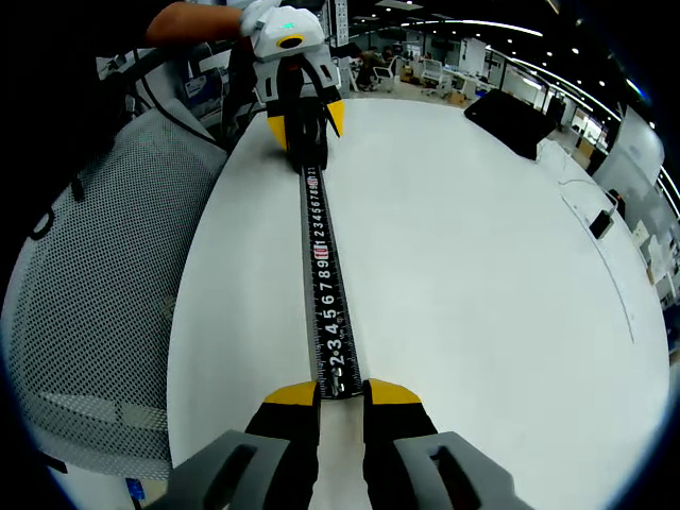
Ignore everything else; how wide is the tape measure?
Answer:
I'd put it at 2.5 centimeters.
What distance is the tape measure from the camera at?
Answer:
Around 11.5 centimeters.
